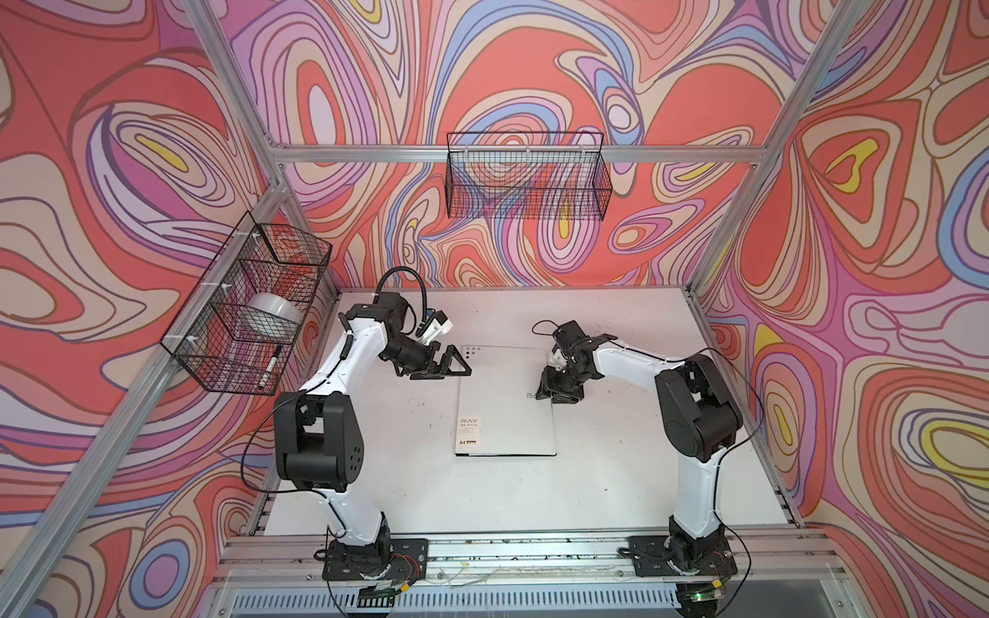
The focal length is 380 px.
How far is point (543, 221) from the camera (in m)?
1.108
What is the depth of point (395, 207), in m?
1.059
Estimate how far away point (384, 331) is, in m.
0.638
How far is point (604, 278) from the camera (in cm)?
127.1
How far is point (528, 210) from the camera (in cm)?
107.9
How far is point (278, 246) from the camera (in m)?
0.987
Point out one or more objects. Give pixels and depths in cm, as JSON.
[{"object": "white tape roll", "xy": [284, 310], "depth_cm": 75.0}]
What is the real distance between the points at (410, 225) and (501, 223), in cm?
26.6
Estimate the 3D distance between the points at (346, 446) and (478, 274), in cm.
84.1
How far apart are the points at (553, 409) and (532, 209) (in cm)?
56.2
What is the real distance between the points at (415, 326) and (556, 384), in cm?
35.2
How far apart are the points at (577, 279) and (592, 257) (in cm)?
10.1
